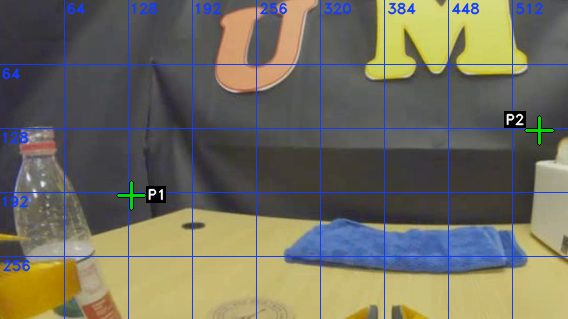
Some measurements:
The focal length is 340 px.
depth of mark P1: 1.053 m
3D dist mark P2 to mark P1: 1.164 m
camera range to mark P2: 0.539 m
